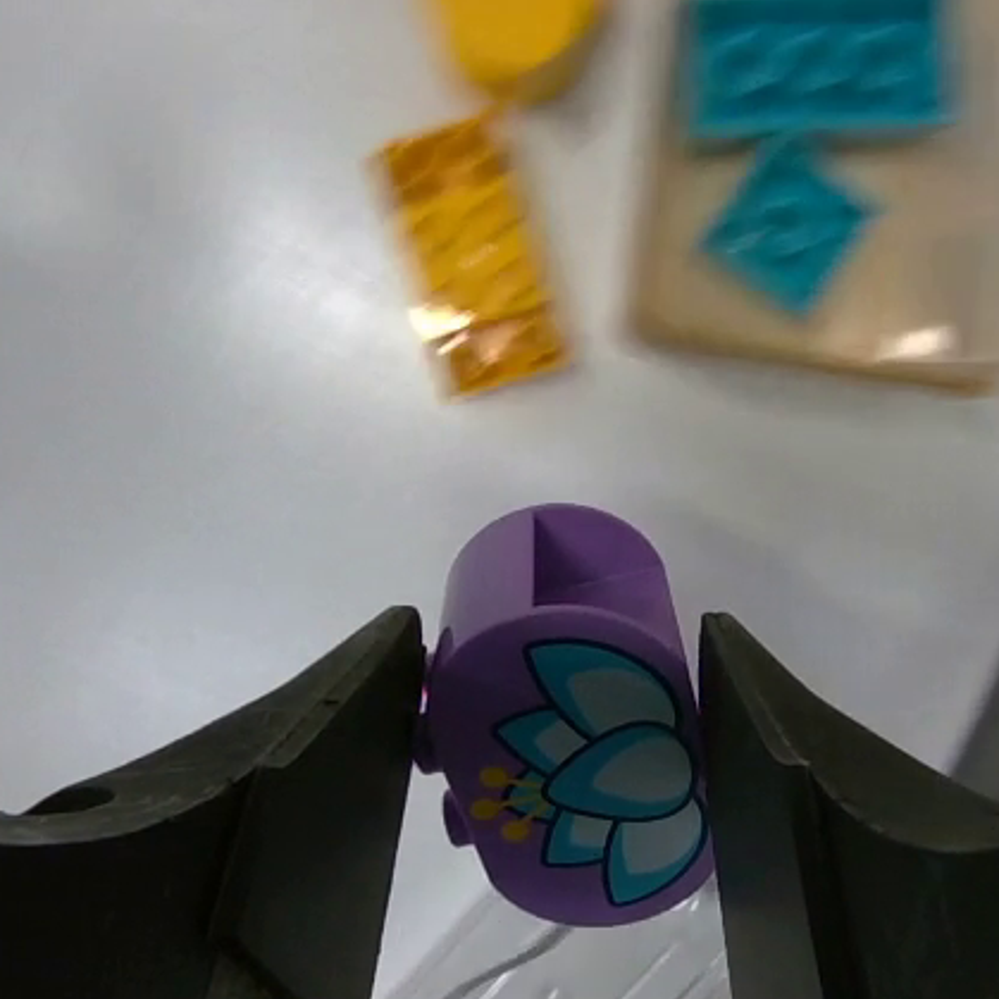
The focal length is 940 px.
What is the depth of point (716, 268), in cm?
24.4
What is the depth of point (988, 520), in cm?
25.8
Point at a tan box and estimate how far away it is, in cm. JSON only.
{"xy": [838, 308], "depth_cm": 24.7}
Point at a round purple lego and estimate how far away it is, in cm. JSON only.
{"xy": [571, 759], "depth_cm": 13.2}
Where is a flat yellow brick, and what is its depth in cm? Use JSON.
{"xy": [475, 258], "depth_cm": 22.5}
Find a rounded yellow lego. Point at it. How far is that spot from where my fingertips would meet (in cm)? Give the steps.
Where the fingertips would meet: pixel (559, 633), depth ~ 14.9 cm
Rounded yellow lego: pixel (516, 8), depth ~ 20.5 cm
Forward = object depth - fingertip depth = 20.5 - 14.9 = 5.6 cm
Right of the fingertips ~ -1.2 cm
Down from the fingertips ~ -13.0 cm
Total distance = sqrt(forward**2 + right**2 + down**2) = sqrt(5.6**2 + (-1.2)**2 + (-13.0)**2) = 14.2 cm
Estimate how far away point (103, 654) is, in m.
0.252
